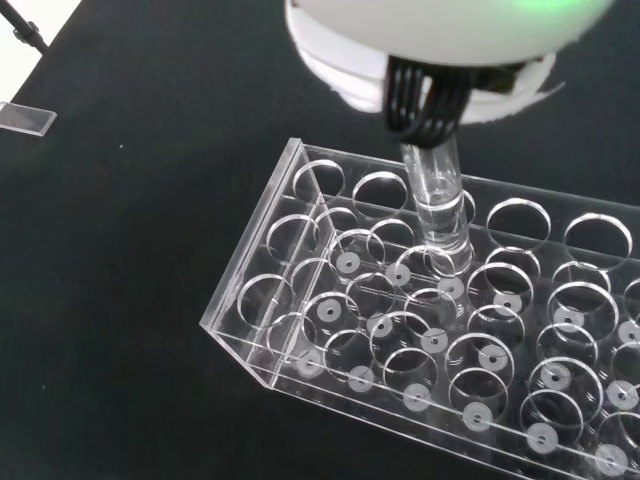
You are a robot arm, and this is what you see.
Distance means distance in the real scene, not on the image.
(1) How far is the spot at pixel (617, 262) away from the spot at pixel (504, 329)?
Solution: Approximately 54 mm.
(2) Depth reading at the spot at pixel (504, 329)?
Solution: Approximately 246 mm.
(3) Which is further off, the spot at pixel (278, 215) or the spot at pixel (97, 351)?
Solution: The spot at pixel (97, 351).
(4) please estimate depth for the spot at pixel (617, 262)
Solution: Approximately 250 mm.
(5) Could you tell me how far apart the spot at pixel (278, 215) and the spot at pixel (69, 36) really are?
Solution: Approximately 277 mm.
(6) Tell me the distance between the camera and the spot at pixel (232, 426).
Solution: Approximately 257 mm.
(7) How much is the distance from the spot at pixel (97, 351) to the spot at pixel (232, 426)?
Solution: Approximately 80 mm.
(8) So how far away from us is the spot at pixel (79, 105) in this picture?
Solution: Approximately 378 mm.
